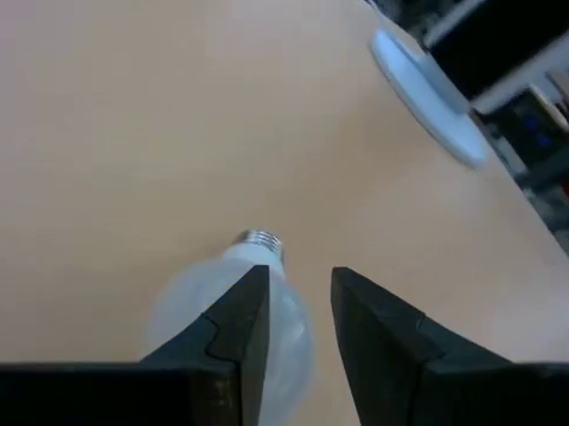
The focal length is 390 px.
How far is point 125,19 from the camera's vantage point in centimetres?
21.8

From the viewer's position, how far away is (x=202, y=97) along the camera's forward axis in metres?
0.229

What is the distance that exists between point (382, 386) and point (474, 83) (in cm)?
64.4

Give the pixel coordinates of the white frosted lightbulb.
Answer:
[291,339]

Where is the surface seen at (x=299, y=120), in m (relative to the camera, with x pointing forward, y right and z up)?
(0.303, 0.011, 0.073)

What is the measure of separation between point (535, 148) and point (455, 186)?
6.680 feet

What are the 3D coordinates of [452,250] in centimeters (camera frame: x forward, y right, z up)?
(38.1, 16.3, -3.6)

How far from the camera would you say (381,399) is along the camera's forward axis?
7.3 cm

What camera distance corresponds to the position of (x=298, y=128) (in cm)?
29.3

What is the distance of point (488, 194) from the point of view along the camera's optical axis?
1.983 feet

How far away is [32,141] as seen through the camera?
0.458ft

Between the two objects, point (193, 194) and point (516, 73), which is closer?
point (193, 194)

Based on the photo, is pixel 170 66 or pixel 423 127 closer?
pixel 170 66

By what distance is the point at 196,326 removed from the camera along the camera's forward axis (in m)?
0.068

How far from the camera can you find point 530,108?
225.5 centimetres

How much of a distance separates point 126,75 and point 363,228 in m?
0.182

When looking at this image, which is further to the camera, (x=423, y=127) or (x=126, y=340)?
(x=423, y=127)

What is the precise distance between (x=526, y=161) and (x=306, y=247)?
7.725ft
